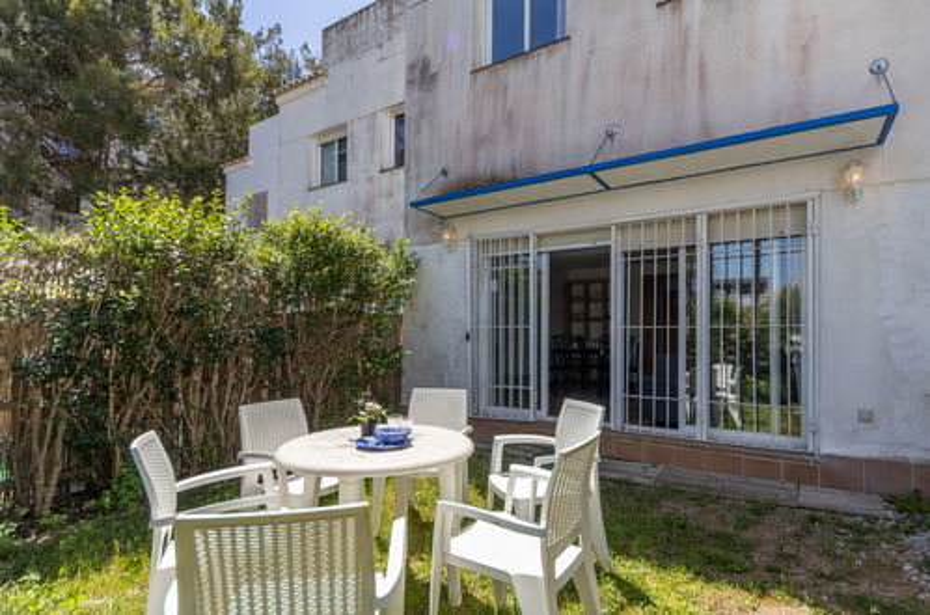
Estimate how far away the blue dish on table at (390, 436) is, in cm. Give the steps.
Opposite edges: (374, 435), (410, 436)
Real size: about 24.7 cm
Size in the image = sqrt((410 - 374)^2 + (436 - 435)^2) = 36 px
Focal length: about 500 px
Depth = focal length * real size / size in the image = 500 * 24.7 / 36 = 343.1 cm
